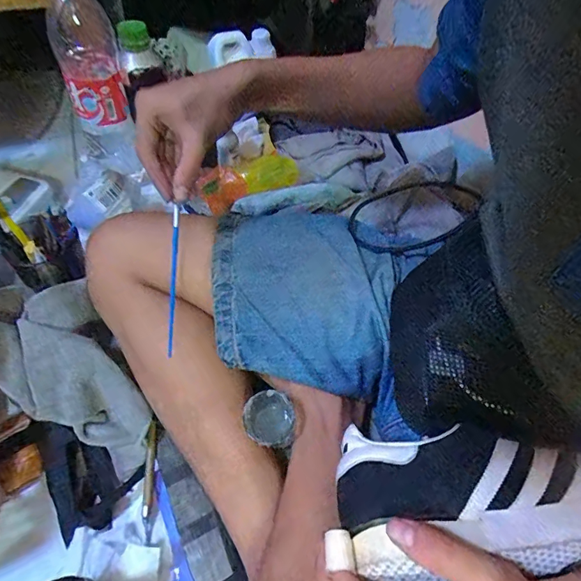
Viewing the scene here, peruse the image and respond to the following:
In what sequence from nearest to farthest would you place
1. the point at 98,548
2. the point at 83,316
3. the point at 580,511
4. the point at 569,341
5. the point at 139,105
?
the point at 580,511
the point at 569,341
the point at 139,105
the point at 98,548
the point at 83,316

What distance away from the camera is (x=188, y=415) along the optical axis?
16.59 inches

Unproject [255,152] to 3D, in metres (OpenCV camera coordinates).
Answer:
(-0.067, -0.264, 0.806)

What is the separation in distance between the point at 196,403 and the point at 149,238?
0.199 m

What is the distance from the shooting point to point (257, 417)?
40.9 centimetres

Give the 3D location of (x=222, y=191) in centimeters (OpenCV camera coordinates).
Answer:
(-10.2, -14.7, 63.0)

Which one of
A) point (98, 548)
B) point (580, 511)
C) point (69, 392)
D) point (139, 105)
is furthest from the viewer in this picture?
point (69, 392)

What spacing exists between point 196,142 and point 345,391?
28.1cm

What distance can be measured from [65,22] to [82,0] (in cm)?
4.8

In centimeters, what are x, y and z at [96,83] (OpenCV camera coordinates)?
(-28.4, -30.3, 61.9)

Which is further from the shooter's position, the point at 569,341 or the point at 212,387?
the point at 212,387

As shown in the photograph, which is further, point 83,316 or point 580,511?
point 83,316

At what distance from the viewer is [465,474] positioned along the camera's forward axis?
275mm

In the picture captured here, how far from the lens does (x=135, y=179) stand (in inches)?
30.37

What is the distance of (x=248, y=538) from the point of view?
1.245ft

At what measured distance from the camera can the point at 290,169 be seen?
0.685 m

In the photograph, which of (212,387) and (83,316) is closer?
(212,387)

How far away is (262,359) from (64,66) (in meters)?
0.489

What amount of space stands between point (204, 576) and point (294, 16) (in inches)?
37.24

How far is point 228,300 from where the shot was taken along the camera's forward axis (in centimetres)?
44.4

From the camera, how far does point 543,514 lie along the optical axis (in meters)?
0.260

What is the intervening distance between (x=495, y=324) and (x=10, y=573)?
505 millimetres

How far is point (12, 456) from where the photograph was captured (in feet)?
1.523
